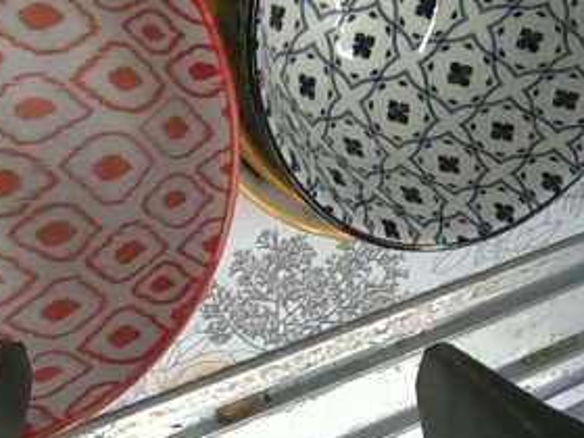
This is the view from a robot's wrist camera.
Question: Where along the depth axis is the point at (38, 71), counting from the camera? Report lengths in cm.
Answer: Roughly 18.4 centimetres.

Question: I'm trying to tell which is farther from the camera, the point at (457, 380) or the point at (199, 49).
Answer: The more distant is the point at (199, 49).

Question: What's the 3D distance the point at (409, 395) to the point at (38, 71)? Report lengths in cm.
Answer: They're about 19.7 centimetres apart.

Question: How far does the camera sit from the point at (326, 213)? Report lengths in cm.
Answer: It's about 19.3 centimetres away.

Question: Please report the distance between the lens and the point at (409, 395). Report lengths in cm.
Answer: Somewhere near 31.6 centimetres.

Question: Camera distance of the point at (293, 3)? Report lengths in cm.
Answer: Roughly 22.3 centimetres.

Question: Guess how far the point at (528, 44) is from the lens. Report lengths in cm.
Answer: I'd say 23.4 centimetres.

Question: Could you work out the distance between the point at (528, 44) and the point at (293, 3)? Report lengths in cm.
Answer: It's about 6.8 centimetres.

